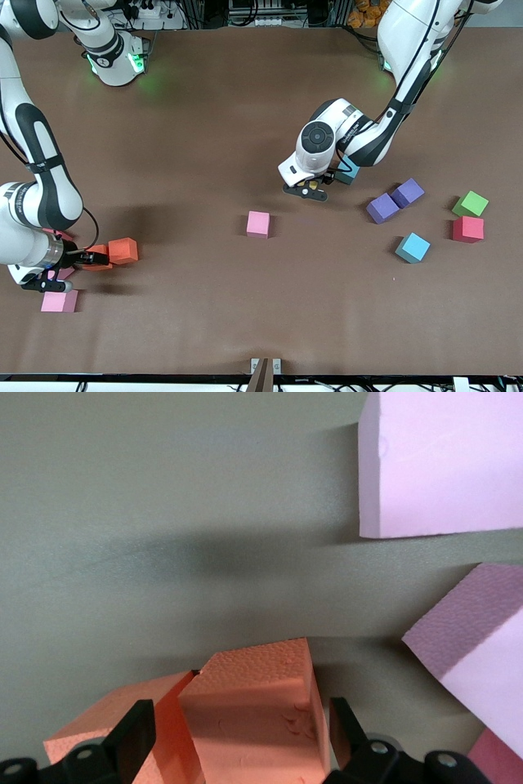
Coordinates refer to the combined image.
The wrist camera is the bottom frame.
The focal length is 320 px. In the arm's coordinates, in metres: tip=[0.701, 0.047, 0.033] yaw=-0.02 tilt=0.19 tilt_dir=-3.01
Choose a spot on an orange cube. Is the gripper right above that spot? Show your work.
Orange cube: at (250, 719)
Spot straight below the gripper: (242, 704)
Gap right in the picture ≈ 0.009 m
Gap up in the picture ≈ 0.004 m
Picture right, in the arm's axes = (cos(yaw), sin(yaw)) = (cos(-0.02), sin(-0.02)) = (1.000, -0.020)
Picture up, in the arm's axes = (-sin(yaw), cos(yaw)) = (0.020, 1.000)
Move = gap right · picture right + gap up · picture up = 0.009 · (1.000, -0.020) + 0.004 · (0.020, 1.000) = (0.009, 0.004) m
Goal = tip + move = (0.701, 0.047) + (0.009, 0.004) = (0.710, 0.051) m
Distance to move = √(0.009² + 0.004²) = 0.010 m
Lined up (within 0.02 m)? 0.010 < 0.02, so yes
